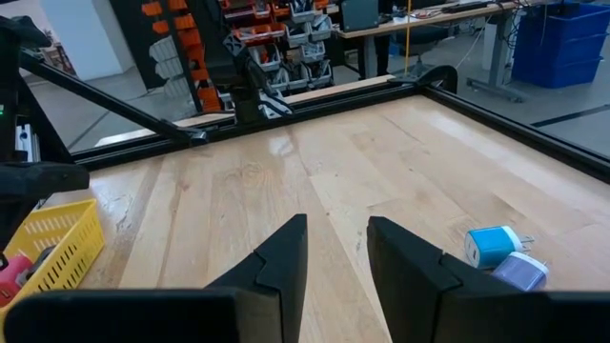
the light blue adapter @ (491,245) camera depth (metres): 0.26
point (289,17) camera depth (metres): 2.08
point (81,56) camera depth (metres): 4.38
point (217,40) camera depth (metres): 0.51
point (189,147) camera depth (metres): 0.59
point (409,160) camera depth (metres): 0.44
